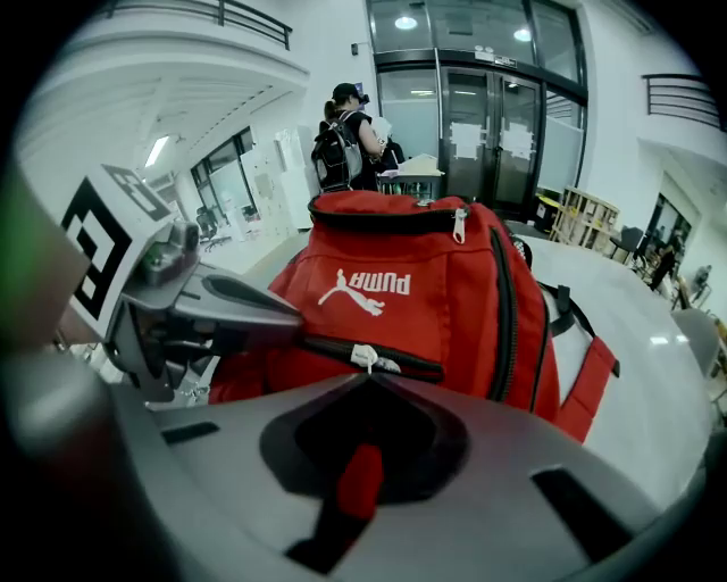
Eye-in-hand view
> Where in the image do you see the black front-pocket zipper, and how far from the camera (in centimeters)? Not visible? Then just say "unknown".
(398, 363), 12.5 cm
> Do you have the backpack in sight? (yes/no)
yes
